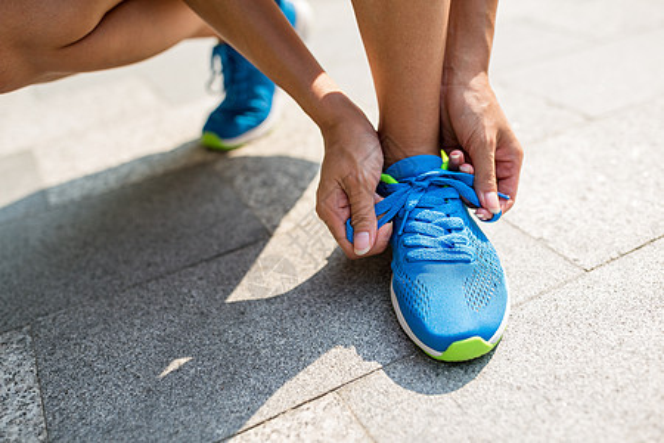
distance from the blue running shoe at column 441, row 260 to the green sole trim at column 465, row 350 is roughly 0.087 m
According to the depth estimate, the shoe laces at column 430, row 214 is 0.815 m from the camera.
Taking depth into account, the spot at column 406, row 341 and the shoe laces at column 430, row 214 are 0.115 m apart.
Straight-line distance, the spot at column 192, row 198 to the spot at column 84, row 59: 0.216 m.
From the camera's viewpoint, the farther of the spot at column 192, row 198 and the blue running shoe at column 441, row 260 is the spot at column 192, row 198.
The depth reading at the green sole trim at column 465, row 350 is 0.742 m.
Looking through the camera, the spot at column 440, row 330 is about 0.747 m away.
